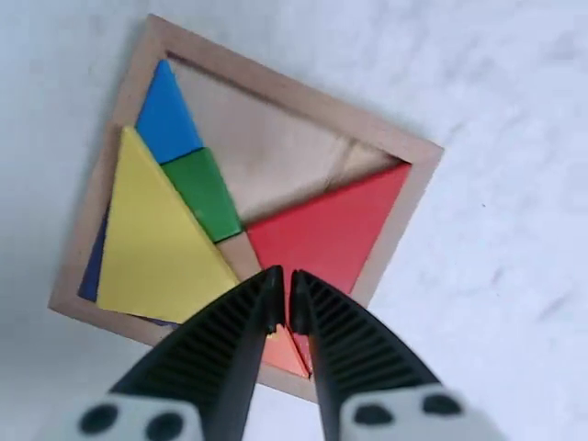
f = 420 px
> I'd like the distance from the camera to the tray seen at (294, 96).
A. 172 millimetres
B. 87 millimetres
A
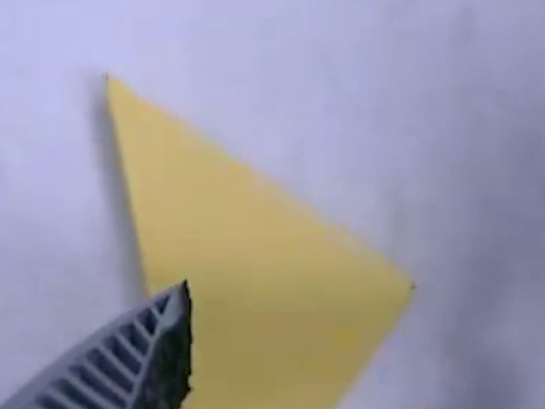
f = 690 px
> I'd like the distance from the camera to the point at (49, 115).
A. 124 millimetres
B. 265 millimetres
A
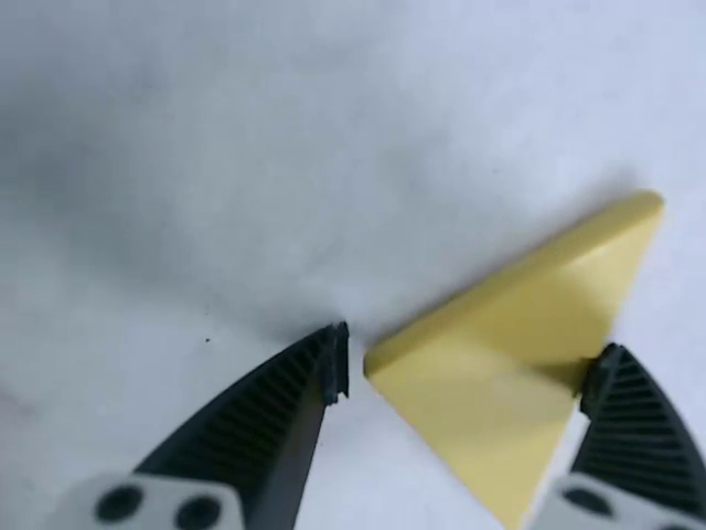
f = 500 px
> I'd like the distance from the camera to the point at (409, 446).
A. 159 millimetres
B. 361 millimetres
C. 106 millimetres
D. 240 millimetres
A
